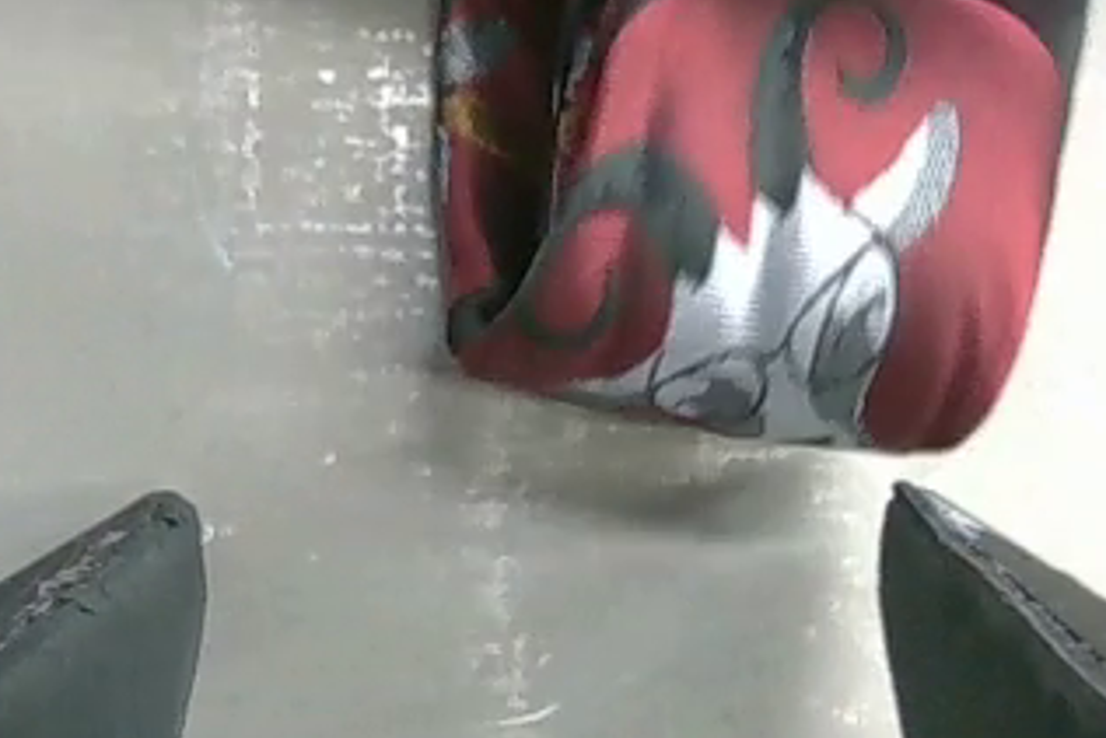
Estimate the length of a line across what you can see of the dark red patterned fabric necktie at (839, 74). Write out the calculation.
Actual size ≈ 6.9 cm
Edge pixels: (443, 3), (1066, 115)
Size in the image = √((1066 − 443)² + (115 − 3)²) = 633 px
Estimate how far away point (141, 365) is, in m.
0.155
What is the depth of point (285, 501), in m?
0.156
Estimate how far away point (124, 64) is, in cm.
15.8
